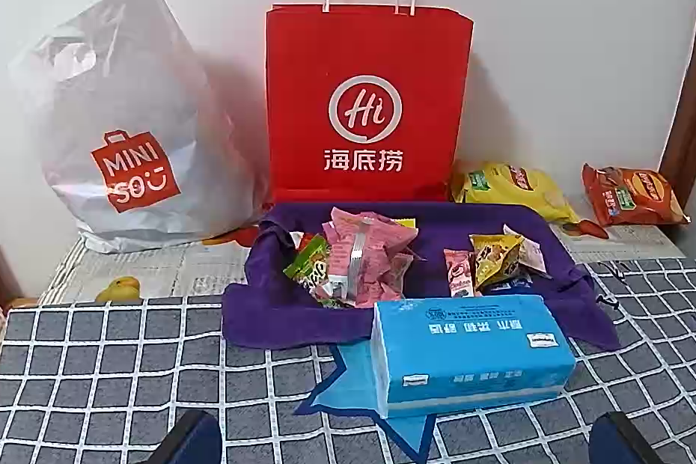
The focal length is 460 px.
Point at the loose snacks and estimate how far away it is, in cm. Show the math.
Location: (369, 260)
Endpoints: (354, 307), (373, 213)
Span in the image = sqrt((373 - 354)^2 + (307 - 213)^2) = 96 px
Real span ≈ 9.1 cm
Depth = focal length * real span / span in the image = 460 * 9.1 / 96 = 43.6 cm
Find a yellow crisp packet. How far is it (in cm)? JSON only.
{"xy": [515, 189], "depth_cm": 63.7}
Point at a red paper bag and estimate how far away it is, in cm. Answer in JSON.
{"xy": [369, 103], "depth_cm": 50.3}
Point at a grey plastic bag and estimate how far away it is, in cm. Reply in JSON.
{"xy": [129, 141], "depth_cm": 41.9}
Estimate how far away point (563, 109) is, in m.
0.668
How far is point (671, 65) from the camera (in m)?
0.639
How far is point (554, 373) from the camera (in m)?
0.361
